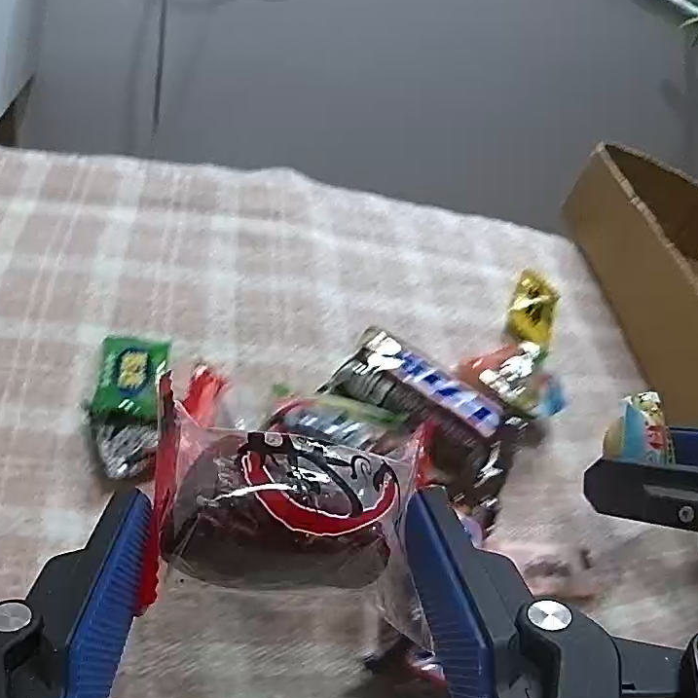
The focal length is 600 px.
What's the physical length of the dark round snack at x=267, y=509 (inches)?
1.7

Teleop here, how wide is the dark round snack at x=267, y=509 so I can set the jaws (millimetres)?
30

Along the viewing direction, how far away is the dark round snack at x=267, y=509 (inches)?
4.2

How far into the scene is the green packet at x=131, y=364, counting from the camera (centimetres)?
19.7

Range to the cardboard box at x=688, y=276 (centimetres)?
24.1

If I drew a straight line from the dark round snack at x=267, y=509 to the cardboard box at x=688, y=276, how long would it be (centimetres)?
25.1

